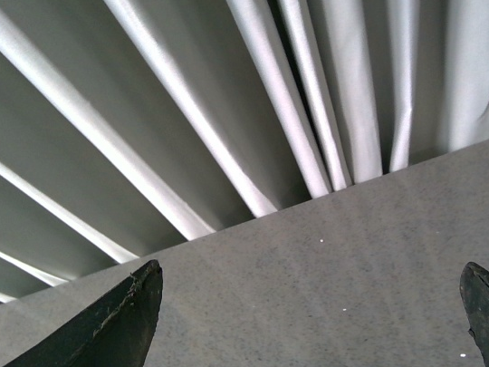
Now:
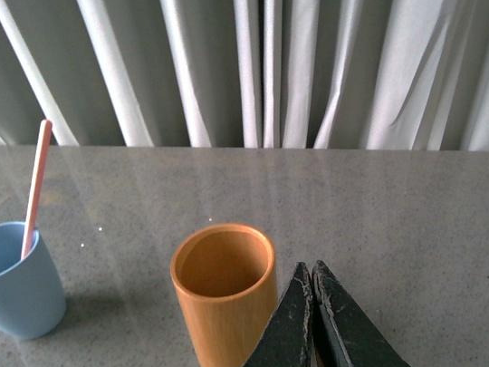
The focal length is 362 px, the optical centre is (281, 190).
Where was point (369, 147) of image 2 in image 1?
[456, 147]
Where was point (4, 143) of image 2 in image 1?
[66, 281]
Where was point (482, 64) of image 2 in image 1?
out of view
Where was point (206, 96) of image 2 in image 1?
[256, 166]
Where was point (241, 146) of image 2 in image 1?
[306, 194]
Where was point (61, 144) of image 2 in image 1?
[121, 262]
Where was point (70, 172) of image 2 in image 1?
hidden
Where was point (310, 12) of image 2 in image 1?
[356, 39]
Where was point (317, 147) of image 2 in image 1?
[395, 169]
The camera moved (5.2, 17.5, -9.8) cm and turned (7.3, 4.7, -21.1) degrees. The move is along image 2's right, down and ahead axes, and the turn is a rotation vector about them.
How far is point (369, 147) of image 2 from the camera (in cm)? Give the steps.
Match in image 1: (456, 147)
Lens distortion: small
Corrected for the turn = (456, 147) rotated by (-7.3, -4.7, 21.1) degrees = (417, 251)
Shift in y = 251 - 147 = 104 px
Pixels from centre = 251 - 190 = 61 px
Depth = (focal length × move down - pixels from centre × move ahead) / shift = (362 × 17.5 - 61 × (-9.8)) / 104 = (6335 - (-597.8)) / 104 = 6932.8 / 104 = 66.7 cm
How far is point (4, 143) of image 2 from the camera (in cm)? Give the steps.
Match in image 1: (66, 281)
Lens distortion: small
Corrected for the turn = (66, 281) rotated by (-7.3, -4.7, 21.1) degrees = (-12, 239)
Shift in y = 239 - 143 = 96 px
Pixels from centre = 239 - 190 = 49 px
Depth = (focal length × move down - pixels from centre × move ahead) / shift = (362 × 17.5 - 49 × (-9.8)) / 96 = (6335 - (-480.2)) / 96 = 6815.2 / 96 = 71.0 cm
